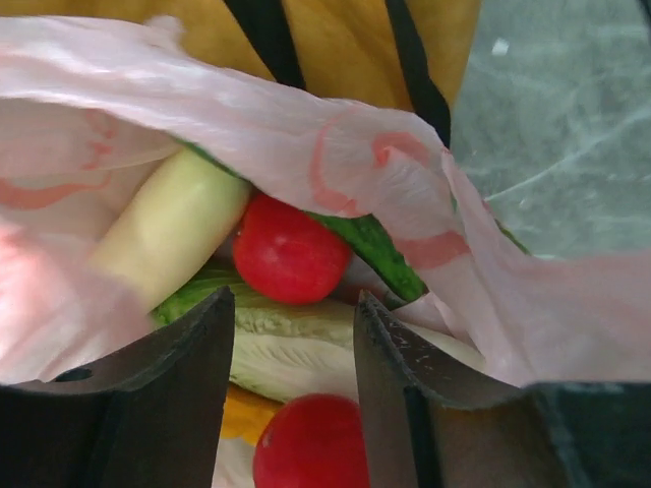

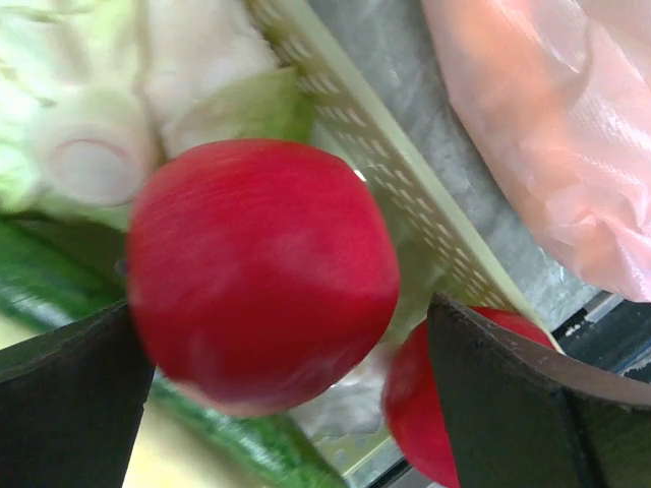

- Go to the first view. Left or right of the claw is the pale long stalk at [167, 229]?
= left
